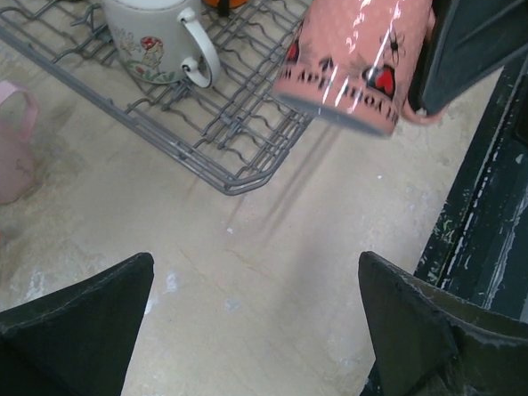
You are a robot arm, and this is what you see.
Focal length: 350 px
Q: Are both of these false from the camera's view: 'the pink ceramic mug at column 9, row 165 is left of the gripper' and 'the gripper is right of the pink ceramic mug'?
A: no
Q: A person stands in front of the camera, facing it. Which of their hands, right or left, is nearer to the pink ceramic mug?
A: right
